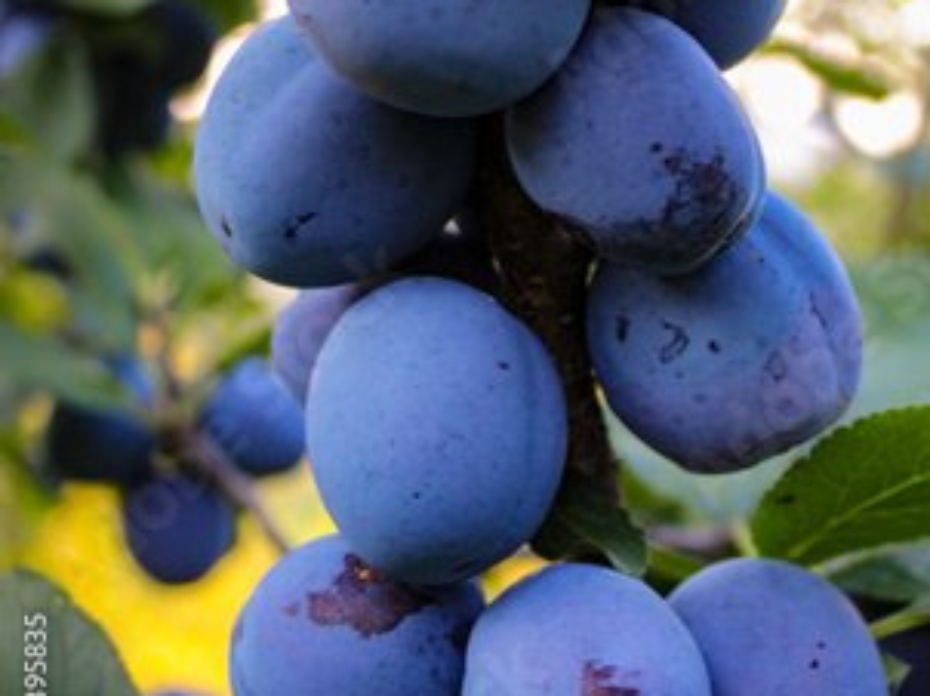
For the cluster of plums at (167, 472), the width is 78 mm.
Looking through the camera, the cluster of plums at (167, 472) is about 649 mm away.
